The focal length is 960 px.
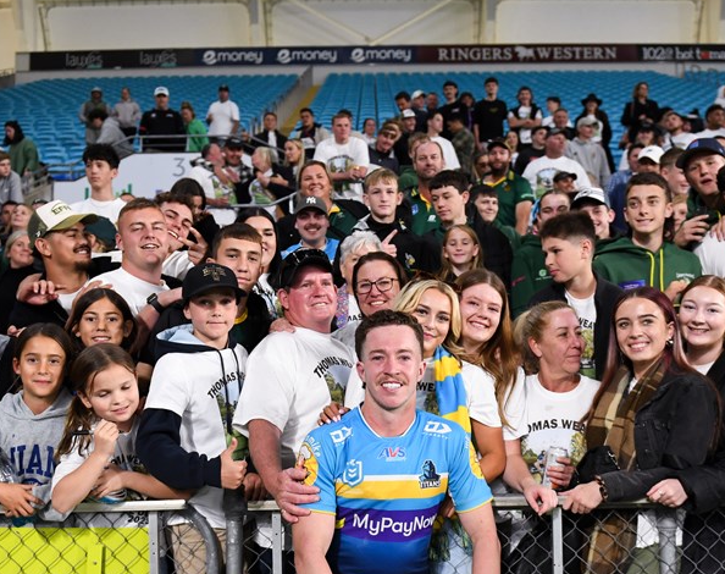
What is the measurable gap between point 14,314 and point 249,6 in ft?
64.0

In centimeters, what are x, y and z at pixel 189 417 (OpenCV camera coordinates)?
(-66, 50, 368)

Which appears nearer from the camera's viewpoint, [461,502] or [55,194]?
[461,502]

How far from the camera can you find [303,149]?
11.4m

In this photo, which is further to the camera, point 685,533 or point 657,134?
point 657,134

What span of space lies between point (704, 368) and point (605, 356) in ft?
1.55

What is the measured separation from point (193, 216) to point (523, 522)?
3556 mm

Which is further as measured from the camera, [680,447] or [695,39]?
[695,39]

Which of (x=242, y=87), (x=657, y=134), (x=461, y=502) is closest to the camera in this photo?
(x=461, y=502)

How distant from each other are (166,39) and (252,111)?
600cm

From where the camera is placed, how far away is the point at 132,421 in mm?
3728

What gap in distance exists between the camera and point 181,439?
3683 millimetres

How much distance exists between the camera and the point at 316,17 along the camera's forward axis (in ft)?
77.0

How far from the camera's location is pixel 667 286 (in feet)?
15.7

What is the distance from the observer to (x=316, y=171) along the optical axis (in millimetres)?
6198

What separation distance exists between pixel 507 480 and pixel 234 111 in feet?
41.2

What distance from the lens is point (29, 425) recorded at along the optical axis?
3.68m

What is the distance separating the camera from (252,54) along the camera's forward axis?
22.7m

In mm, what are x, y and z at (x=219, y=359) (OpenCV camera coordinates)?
(-561, 286, 3796)

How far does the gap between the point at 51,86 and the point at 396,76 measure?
24.9 feet

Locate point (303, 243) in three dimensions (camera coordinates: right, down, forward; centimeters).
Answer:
(-34, -25, 566)

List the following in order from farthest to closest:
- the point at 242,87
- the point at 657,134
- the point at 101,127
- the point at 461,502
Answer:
1. the point at 242,87
2. the point at 101,127
3. the point at 657,134
4. the point at 461,502

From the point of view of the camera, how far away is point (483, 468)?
3495 millimetres
